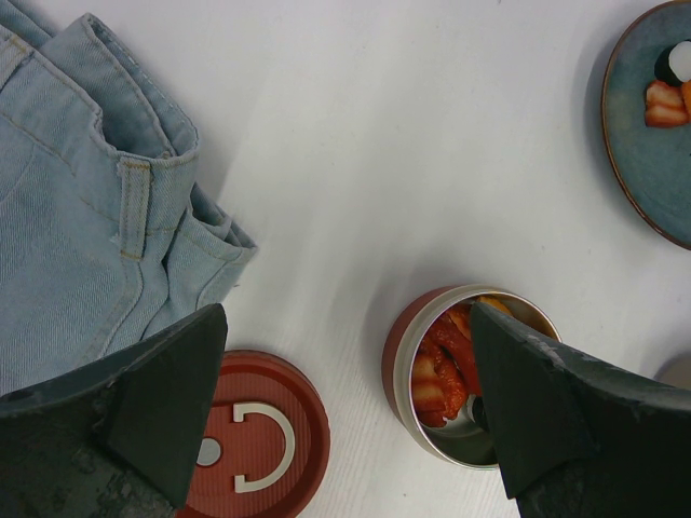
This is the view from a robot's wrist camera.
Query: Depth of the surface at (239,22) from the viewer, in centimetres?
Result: 28.6 cm
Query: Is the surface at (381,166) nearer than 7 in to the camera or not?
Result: no
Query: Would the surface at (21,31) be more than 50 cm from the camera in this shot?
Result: no
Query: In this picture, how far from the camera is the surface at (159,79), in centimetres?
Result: 27.1 cm
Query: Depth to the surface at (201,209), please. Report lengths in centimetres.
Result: 26.5 cm
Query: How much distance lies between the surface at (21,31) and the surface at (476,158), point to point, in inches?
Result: 11.8 in
